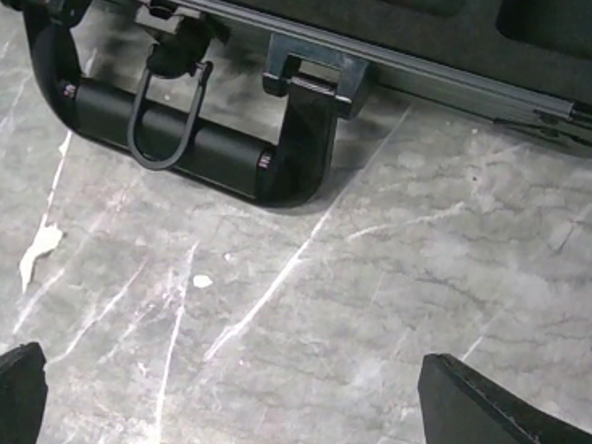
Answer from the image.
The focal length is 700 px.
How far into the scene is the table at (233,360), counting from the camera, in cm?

28.7 centimeters.

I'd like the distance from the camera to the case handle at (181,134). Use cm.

27.8 centimeters.

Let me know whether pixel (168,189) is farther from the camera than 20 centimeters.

Yes.

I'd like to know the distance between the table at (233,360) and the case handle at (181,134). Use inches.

3.7 inches.

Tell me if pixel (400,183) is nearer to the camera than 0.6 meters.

Yes.

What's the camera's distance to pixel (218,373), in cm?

28.7 centimeters.

